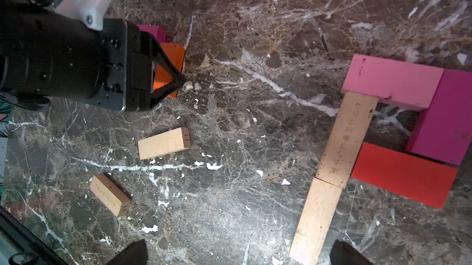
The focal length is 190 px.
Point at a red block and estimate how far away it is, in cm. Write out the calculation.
Pixel: (406, 175)
Opposite edges: (397, 193), (410, 155)
Size in pixels = sqrt((410 - 397)^2 + (193 - 155)^2) = 40 px
Actual size: about 2.9 cm
Distance = focal length * actual size / size in pixels = 190 * 2.9 / 40 = 13.8 cm
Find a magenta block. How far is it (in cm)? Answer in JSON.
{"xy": [161, 34], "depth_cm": 25.1}
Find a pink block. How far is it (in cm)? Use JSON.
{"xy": [403, 83], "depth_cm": 14.6}
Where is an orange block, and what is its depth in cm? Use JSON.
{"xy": [175, 52], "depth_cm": 23.7}
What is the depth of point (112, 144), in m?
0.301
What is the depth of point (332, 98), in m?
0.178
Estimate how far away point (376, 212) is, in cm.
16.5
